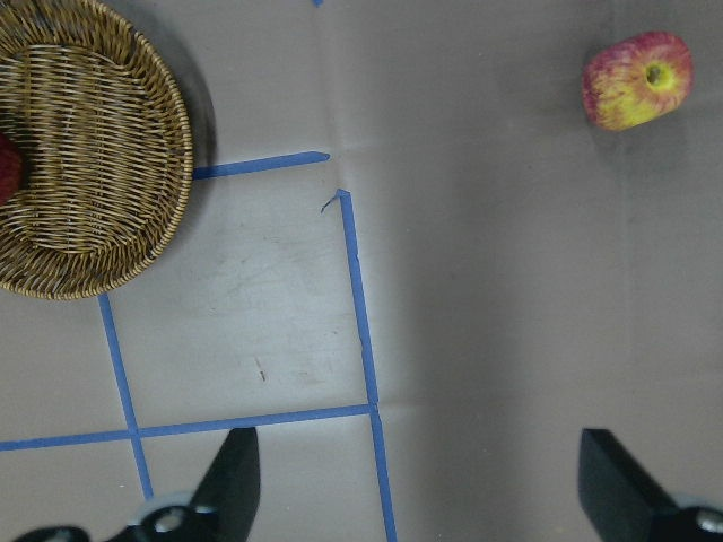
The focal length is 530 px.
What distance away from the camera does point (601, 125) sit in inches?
15.96

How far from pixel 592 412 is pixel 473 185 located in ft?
0.78

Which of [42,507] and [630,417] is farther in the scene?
[42,507]

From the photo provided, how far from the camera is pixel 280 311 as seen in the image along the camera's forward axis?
0.48m

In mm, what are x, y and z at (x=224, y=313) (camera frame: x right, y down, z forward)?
(-134, 39, 482)

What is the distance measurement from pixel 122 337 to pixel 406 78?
0.35 m

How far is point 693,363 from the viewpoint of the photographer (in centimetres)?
47.3

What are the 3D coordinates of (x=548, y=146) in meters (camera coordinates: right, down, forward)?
(0.148, -0.104, 0.440)

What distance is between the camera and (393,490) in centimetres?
51.2

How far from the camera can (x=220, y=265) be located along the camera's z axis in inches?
18.63

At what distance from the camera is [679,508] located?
0.327 feet

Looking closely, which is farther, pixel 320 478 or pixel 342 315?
pixel 320 478

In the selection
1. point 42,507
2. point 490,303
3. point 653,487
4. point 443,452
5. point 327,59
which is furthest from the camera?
point 42,507

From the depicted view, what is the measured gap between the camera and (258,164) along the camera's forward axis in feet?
1.48

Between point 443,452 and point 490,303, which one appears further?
point 443,452

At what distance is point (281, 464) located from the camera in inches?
20.15

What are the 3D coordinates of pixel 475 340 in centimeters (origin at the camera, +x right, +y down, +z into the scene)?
(9.4, 6.3, 47.7)

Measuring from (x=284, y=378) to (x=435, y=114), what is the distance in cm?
27.3

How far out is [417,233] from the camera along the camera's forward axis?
0.46 m

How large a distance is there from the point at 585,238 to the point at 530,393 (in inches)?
5.87

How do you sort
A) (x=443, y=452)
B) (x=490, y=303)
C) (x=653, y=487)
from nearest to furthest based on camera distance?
(x=653, y=487)
(x=490, y=303)
(x=443, y=452)

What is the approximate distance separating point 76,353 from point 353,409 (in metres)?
0.27

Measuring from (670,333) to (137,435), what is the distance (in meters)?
0.51
